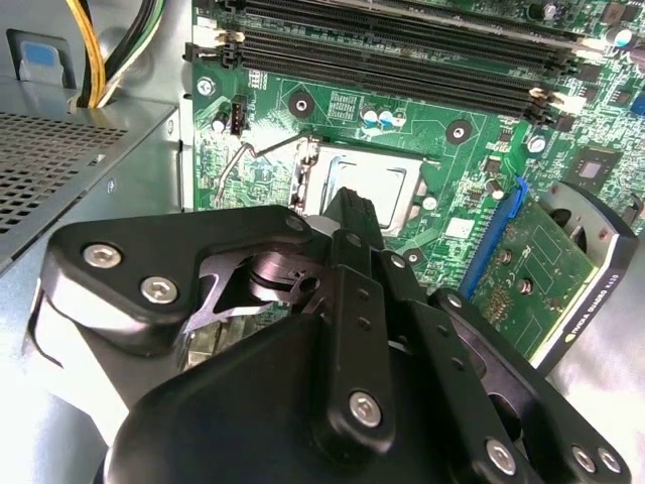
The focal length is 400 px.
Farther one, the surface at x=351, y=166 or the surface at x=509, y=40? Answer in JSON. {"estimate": "surface at x=351, y=166"}
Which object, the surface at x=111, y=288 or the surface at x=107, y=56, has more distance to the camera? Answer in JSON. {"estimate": "surface at x=107, y=56"}
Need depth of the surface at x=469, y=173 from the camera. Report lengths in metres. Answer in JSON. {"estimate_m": 0.203}
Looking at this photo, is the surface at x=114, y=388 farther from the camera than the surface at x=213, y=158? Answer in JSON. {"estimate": false}
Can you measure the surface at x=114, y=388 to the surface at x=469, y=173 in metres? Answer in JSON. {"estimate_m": 0.186}
